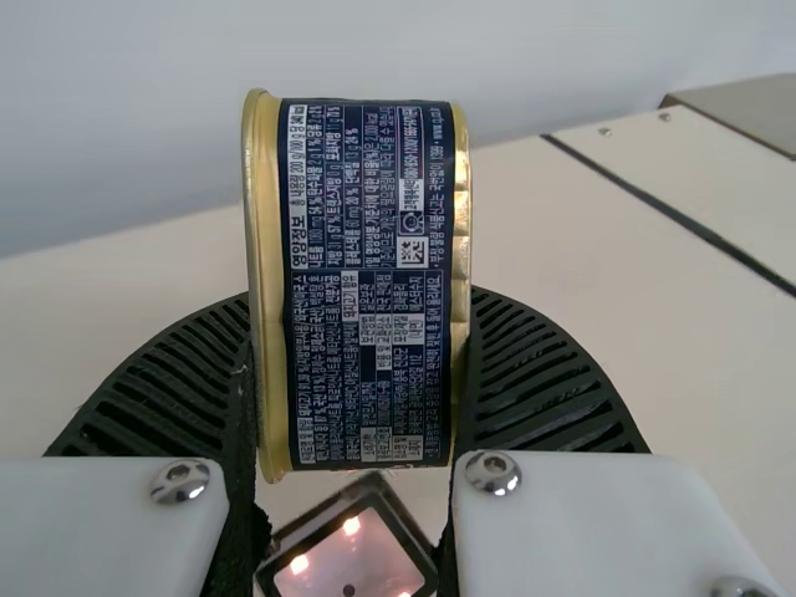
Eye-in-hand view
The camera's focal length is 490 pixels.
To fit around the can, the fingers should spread 47 mm.
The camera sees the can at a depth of 101 mm.
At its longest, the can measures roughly 81 mm.
